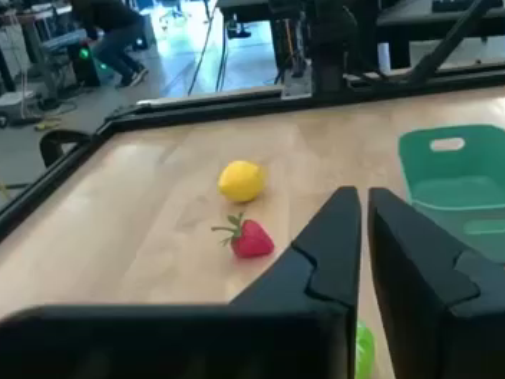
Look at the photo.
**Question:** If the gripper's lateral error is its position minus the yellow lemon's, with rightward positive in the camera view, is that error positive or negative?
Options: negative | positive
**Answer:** positive

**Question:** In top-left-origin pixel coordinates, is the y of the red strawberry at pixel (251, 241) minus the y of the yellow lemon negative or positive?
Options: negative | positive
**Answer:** positive

